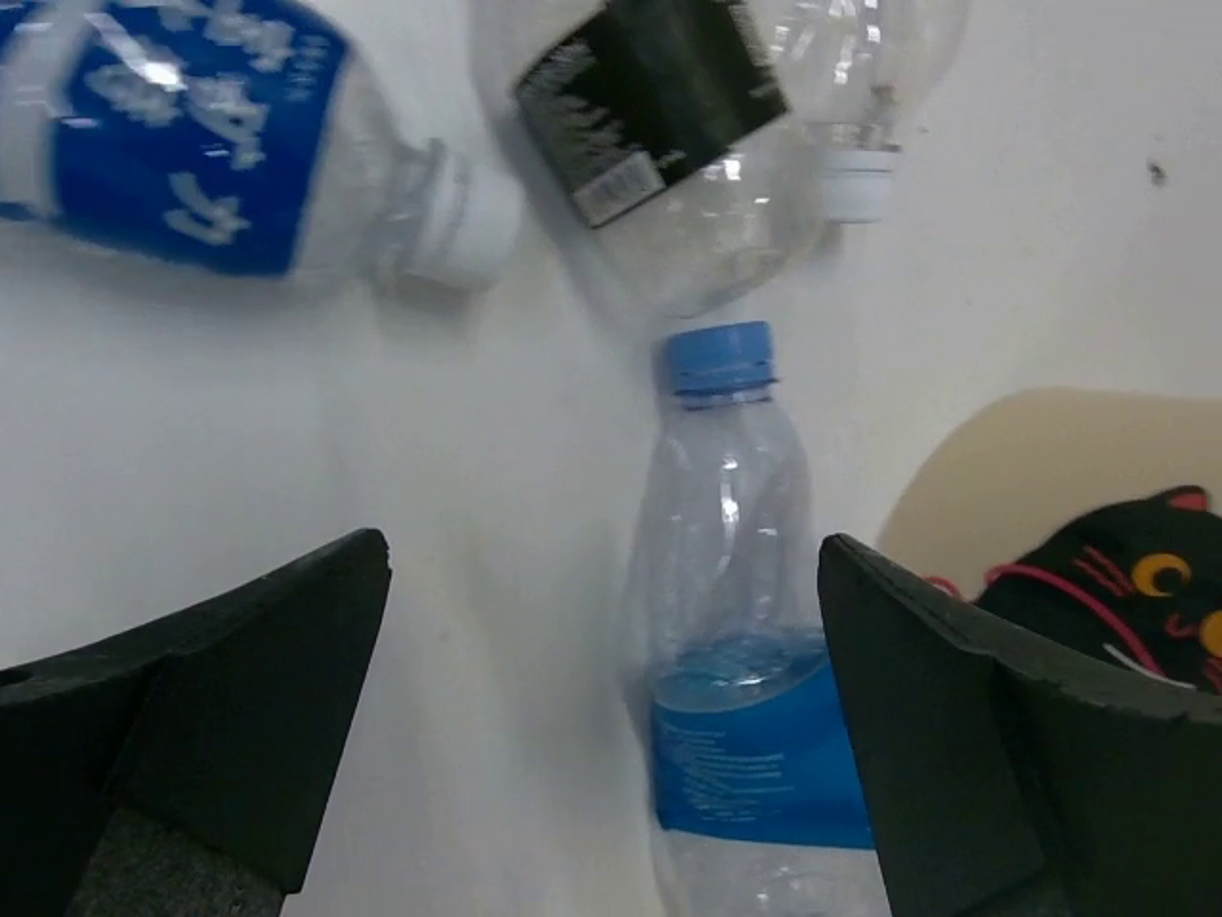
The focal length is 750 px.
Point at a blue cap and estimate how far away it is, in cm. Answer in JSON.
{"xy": [715, 362], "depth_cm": 22.3}
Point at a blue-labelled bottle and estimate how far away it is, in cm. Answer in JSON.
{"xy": [757, 791], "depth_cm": 22.6}
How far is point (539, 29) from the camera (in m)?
0.212
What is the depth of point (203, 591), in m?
0.196
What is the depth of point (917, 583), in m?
0.114
